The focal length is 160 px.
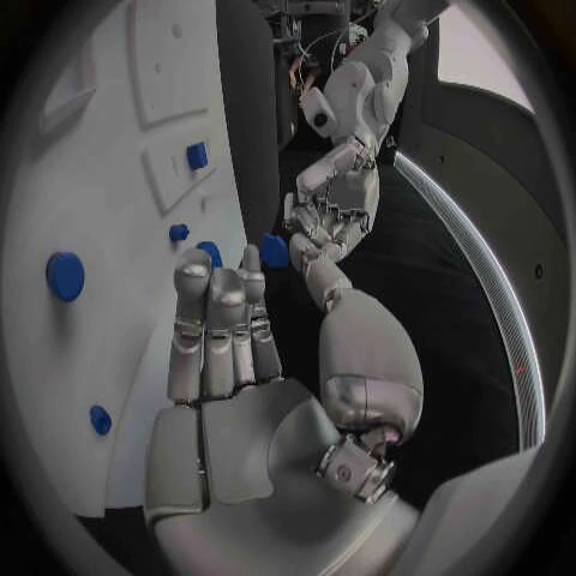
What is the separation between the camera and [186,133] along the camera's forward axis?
12.7 cm

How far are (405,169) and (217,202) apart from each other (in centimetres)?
279.1

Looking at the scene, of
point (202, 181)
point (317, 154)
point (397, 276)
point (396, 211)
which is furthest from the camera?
point (317, 154)

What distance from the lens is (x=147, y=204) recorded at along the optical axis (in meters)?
0.11

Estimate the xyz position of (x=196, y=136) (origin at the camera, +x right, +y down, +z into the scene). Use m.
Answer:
(-0.101, -0.139, 0.140)

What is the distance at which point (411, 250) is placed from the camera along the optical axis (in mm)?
993

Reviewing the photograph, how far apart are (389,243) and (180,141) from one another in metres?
1.27

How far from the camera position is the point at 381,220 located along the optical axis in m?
1.19

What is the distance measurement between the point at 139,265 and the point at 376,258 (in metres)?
1.12

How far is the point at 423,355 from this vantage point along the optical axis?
608mm

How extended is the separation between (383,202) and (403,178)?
1082 millimetres

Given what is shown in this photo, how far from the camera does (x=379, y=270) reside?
2.963ft

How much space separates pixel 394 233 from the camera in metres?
1.10

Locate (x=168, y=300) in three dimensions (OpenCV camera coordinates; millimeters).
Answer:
(-121, 12, 146)

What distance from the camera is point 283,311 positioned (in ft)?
2.67

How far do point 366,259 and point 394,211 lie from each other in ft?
2.44

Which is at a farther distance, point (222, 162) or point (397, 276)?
point (397, 276)

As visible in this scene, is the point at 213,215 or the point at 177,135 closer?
the point at 177,135

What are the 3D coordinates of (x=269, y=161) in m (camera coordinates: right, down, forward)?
(-0.050, -0.342, 0.492)

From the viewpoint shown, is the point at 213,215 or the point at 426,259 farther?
the point at 426,259

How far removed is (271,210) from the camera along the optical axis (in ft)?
1.87

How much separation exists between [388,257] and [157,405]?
1.21 meters

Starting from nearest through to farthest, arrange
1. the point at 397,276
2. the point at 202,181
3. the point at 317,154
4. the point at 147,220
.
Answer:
1. the point at 147,220
2. the point at 202,181
3. the point at 397,276
4. the point at 317,154
